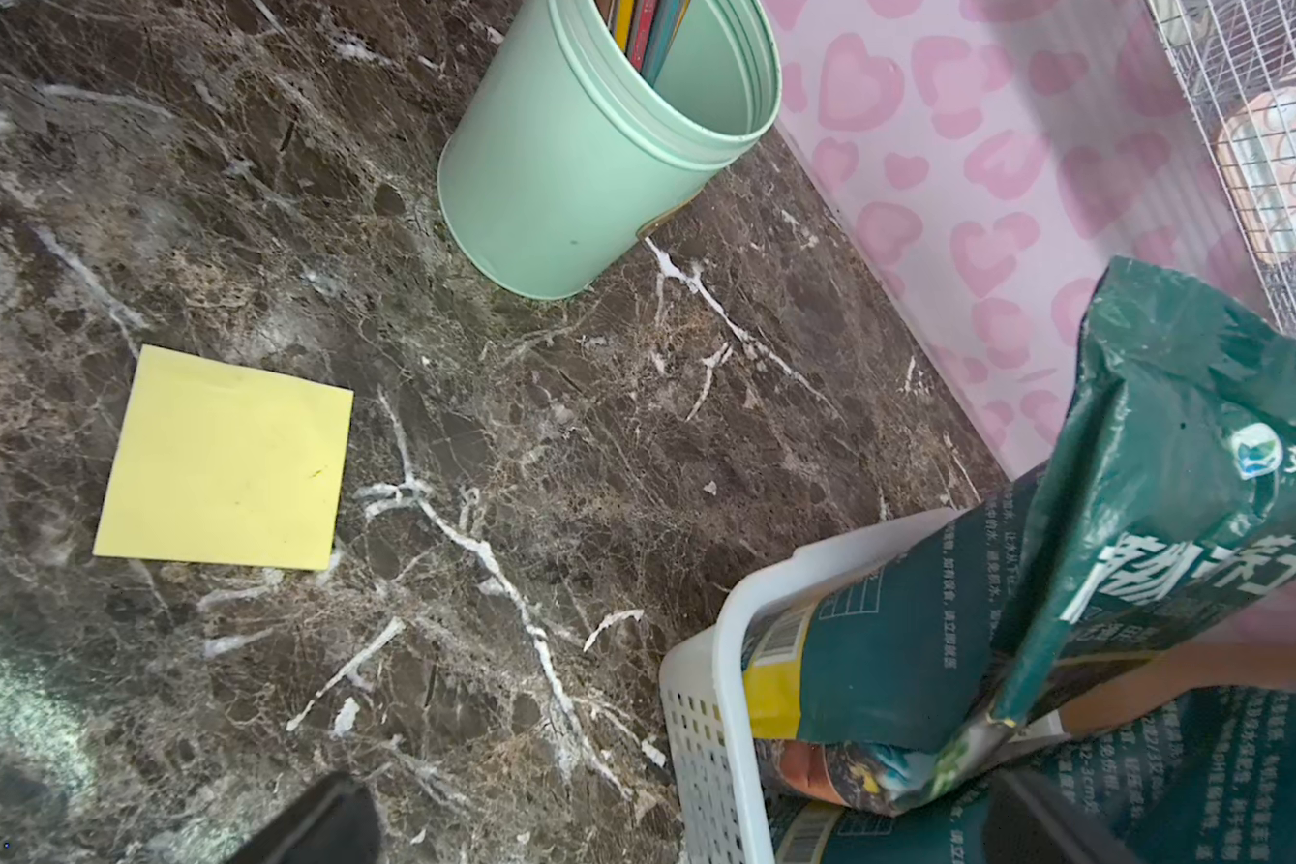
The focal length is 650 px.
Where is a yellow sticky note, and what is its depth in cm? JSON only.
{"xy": [225, 457], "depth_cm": 26.7}
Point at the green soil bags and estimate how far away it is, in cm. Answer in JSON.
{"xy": [1179, 481], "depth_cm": 18.6}
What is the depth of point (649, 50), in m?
0.271
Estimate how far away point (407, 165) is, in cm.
34.7
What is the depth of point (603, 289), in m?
0.407
